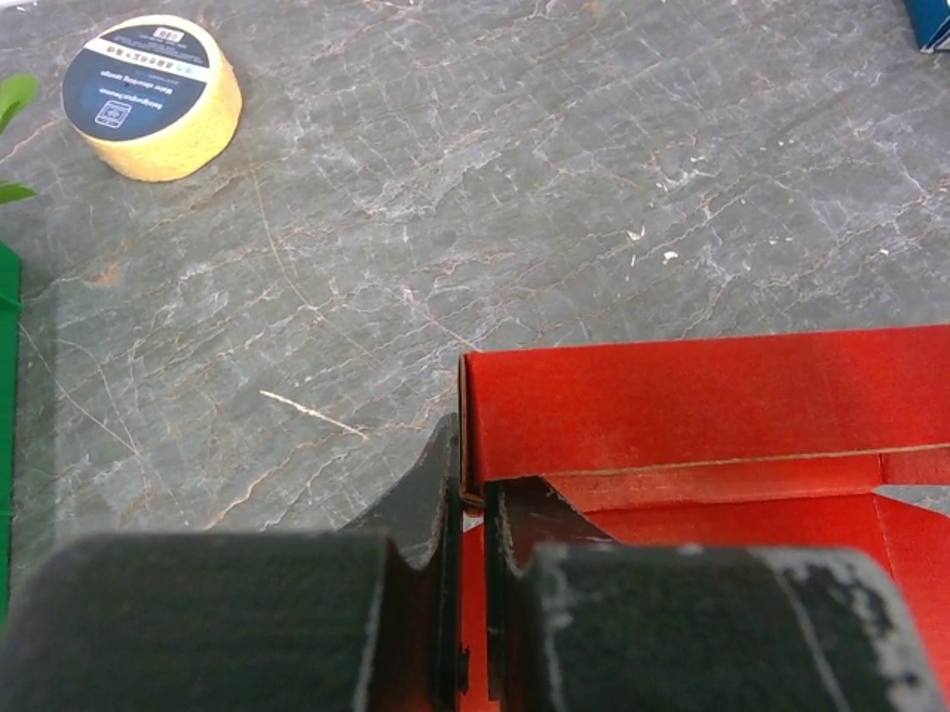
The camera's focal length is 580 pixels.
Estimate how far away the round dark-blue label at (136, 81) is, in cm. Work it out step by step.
True size ≈ 9.3 cm
Endpoints: (62, 88), (208, 76)
Size in pixels = √((208 − 62)² + (88 − 76)²) = 146 px
Depth = focal length × true size / size in pixels = 580 × 9.3 / 146 = 36.9 cm
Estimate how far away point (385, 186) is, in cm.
37.9
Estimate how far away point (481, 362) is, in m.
0.10
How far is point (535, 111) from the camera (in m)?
0.40
